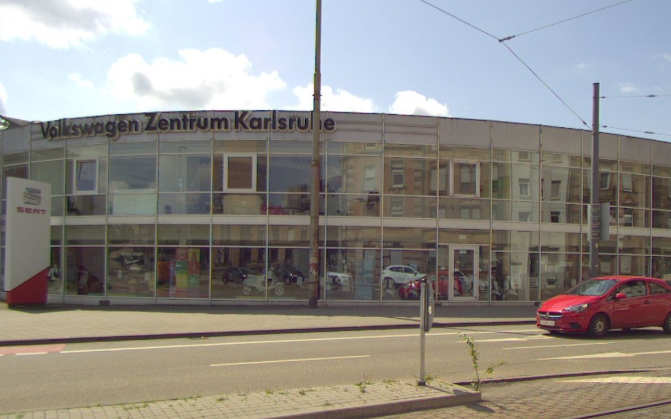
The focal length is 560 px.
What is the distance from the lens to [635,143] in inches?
966

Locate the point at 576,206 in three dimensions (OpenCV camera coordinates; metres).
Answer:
(10.12, -0.13, 23.18)

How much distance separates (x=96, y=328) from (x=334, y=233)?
10973mm

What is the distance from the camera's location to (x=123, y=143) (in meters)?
23.5

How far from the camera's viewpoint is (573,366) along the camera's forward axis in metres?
8.26

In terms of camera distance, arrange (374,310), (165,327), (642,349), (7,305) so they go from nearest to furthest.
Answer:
(642,349) < (165,327) < (374,310) < (7,305)

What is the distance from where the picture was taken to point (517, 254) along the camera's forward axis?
2364cm

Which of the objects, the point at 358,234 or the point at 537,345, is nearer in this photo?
the point at 537,345

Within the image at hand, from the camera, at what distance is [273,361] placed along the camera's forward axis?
8.95 metres

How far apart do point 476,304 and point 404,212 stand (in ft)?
14.3

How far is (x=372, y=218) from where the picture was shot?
70.2 ft

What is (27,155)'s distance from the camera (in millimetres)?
24524

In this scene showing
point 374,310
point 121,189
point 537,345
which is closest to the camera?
point 537,345

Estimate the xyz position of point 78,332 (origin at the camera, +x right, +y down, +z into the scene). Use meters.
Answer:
(-5.83, 2.70, 12.72)

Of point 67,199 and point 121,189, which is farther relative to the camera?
point 67,199

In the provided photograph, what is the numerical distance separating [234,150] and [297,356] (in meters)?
13.4

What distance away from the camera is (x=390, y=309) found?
18373 millimetres

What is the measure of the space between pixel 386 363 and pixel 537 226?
1583cm

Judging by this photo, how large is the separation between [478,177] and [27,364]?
2058 centimetres

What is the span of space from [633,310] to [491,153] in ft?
37.2

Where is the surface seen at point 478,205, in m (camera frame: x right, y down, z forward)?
(5.70, -0.15, 22.11)

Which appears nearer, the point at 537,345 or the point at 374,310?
the point at 537,345

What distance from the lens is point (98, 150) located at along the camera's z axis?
963 inches
